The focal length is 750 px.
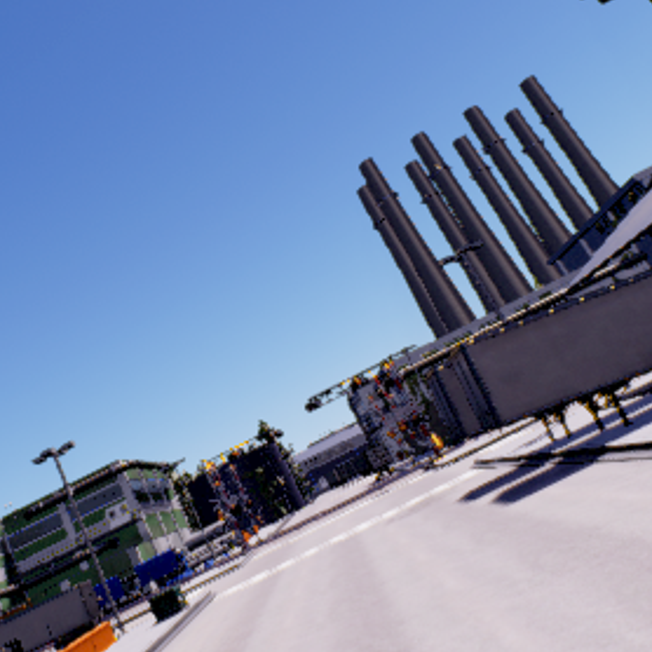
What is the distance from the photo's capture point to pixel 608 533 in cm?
1346

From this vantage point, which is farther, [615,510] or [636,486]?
[636,486]

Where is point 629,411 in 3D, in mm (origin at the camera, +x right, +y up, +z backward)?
(10159, -2839, -28561)

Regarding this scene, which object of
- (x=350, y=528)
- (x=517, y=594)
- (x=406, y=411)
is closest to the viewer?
(x=517, y=594)

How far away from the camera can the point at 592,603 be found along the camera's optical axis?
10212mm

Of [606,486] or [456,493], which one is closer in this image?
[606,486]

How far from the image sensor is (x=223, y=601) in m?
33.5

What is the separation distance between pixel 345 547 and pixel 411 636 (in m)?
19.4

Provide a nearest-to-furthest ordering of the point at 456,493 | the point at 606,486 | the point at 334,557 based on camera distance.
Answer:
the point at 606,486 → the point at 334,557 → the point at 456,493

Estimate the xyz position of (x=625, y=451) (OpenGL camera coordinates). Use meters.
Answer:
(7.33, -3.10, -21.03)

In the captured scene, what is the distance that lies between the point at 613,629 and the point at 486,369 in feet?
52.1

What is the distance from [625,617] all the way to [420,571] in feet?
30.6

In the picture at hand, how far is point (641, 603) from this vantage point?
9419mm

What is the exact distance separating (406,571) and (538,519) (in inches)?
134

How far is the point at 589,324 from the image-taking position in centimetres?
2494

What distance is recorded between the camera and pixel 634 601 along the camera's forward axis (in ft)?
31.5

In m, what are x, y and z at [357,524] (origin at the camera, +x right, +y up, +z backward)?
(1.22, -10.21, -40.86)

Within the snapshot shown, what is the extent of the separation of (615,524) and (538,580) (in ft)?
7.14

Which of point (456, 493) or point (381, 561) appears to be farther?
point (456, 493)

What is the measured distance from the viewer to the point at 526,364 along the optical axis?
24695mm

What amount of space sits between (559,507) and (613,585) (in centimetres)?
751

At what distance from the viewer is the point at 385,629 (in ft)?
45.7

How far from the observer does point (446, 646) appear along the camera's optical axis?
11.2 metres
